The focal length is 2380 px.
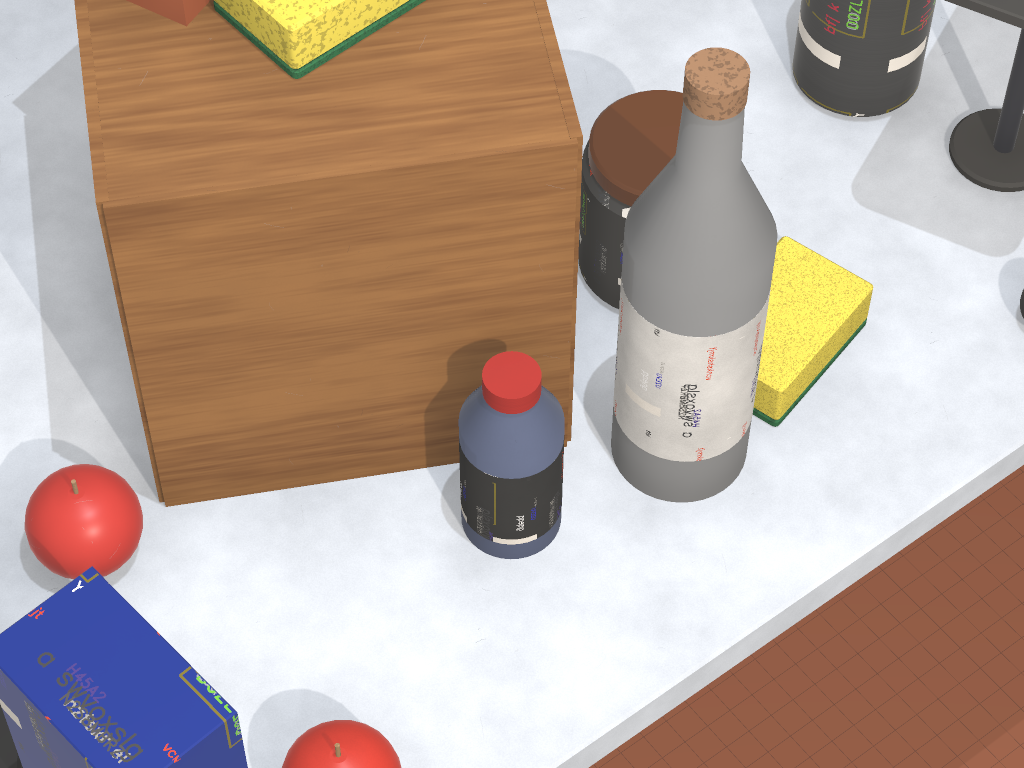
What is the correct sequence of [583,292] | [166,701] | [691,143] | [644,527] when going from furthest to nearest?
[583,292]
[644,527]
[691,143]
[166,701]

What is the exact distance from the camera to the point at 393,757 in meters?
1.172

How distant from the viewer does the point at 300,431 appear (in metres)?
1.274

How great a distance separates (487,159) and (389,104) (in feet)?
0.189

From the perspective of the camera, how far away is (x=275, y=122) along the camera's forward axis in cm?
113.6

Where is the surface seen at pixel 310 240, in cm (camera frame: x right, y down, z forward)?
(-9.7, -6.9, 115.0)

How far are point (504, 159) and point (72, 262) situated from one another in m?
0.382

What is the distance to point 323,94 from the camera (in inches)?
45.16

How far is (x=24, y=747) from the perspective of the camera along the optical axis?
111.5cm

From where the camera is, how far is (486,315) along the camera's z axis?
1.223 m

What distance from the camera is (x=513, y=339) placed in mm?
1243

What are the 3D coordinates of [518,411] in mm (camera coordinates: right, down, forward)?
(3, 14, 1200)

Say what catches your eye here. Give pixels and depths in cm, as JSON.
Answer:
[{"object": "bottle", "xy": [511, 459], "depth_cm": 121.4}]

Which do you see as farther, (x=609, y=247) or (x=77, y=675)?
(x=609, y=247)

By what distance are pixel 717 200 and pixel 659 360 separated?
111 mm

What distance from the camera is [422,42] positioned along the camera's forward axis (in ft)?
3.831

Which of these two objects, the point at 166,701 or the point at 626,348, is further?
the point at 626,348

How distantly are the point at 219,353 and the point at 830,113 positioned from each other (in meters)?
0.467
